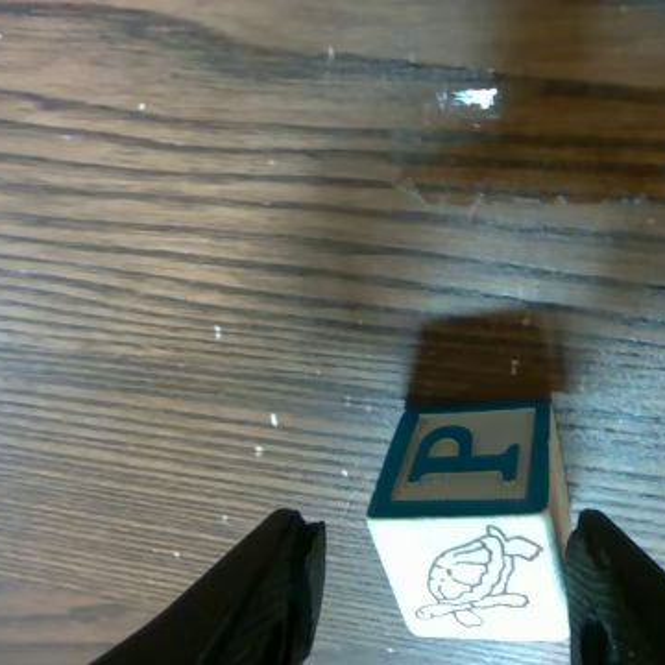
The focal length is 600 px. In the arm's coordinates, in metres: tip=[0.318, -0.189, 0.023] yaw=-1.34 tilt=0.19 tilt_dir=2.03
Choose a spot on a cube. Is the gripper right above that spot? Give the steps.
Cube: at (468, 510)
Where the gripper would land: (417, 544)
Error right in the image ≈ 0.008 m
Error up in the image ≈ 0.006 m
Image right, in the arm's axes = (cos(yaw), sin(yaw)) = (cos(-1.34), sin(-1.34)) = (0.229, -0.973)
Image up, in the arm's axes = (-sin(yaw), cos(yaw)) = (0.973, 0.229)
Move = error right × image right + error up × image up = 0.008 × (0.229, -0.973) + 0.006 × (0.973, 0.229) = (0.008, -0.006) m
New position = tip + move = (0.318, -0.189) + (0.008, -0.006) = (0.326, -0.195) m
Distance to move = √(0.008² + (-0.006)²) = 0.010 m
Lined up (within 0.02 m)? 0.010 < 0.02, so yes
